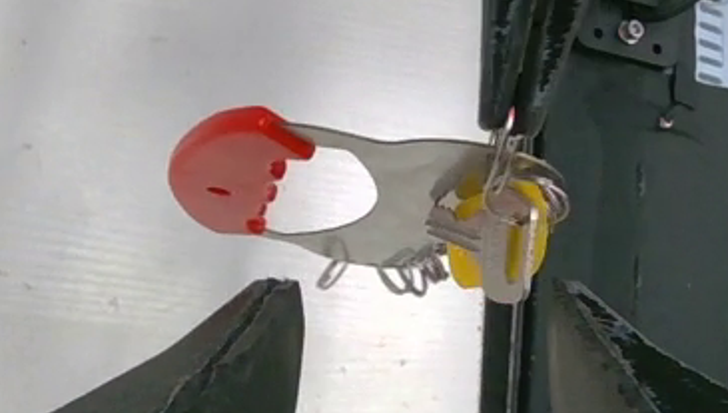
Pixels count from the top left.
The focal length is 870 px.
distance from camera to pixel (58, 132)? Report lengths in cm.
It's about 37.4 cm away.
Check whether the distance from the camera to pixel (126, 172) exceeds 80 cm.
Nope.
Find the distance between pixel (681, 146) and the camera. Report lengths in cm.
Depth: 48.2 cm.
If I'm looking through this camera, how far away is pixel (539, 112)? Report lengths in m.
0.161 m from the camera.
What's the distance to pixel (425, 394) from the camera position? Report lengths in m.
The depth is 0.411 m.
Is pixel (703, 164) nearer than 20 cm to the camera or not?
Nope.
